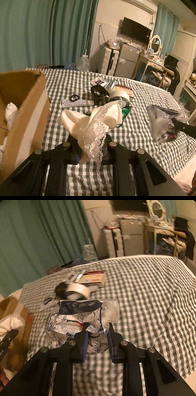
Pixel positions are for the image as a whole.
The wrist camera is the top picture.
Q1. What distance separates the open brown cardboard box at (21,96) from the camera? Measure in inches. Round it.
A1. 9 inches

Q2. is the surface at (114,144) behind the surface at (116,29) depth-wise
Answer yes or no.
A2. no

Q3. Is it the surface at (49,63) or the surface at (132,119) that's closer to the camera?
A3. the surface at (132,119)

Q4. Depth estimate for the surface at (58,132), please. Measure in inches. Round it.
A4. 9 inches

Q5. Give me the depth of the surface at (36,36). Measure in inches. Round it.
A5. 40 inches

